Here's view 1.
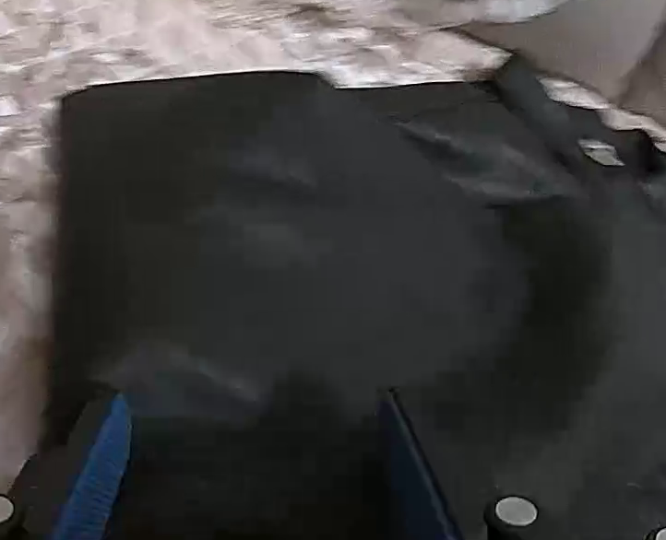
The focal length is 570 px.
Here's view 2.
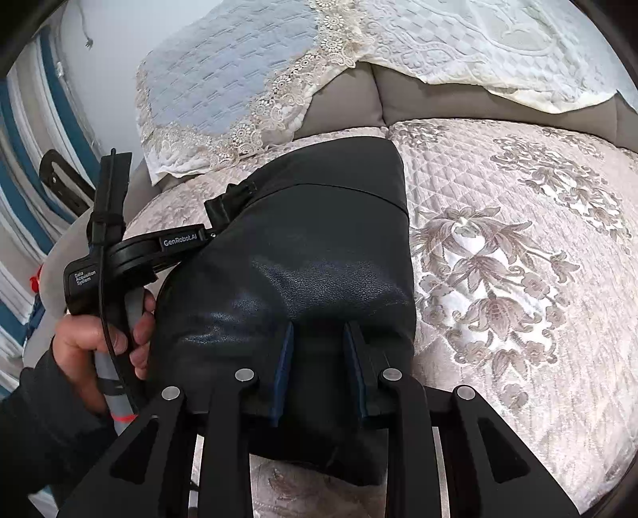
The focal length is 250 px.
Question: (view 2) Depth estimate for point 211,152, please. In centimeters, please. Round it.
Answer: Close to 52 cm.

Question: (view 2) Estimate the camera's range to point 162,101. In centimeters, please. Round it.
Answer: Roughly 48 cm.

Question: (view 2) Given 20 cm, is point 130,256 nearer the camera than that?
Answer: Yes

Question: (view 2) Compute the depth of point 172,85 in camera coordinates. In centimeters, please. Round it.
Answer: Depth: 45 cm.

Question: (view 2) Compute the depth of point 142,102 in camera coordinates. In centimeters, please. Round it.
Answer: 50 cm or so.

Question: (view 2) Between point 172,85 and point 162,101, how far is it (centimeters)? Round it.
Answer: ~6 cm

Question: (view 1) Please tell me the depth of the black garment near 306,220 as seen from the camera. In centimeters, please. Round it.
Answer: About 17 cm from the camera.

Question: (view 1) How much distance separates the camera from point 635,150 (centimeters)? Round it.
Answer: 36 cm, roughly.

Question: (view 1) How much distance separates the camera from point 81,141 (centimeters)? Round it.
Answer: Its depth is about 17 cm.

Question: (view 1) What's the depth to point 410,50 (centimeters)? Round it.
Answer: 32 cm.

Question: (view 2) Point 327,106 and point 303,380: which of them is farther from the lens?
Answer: Point 327,106, I'd say.

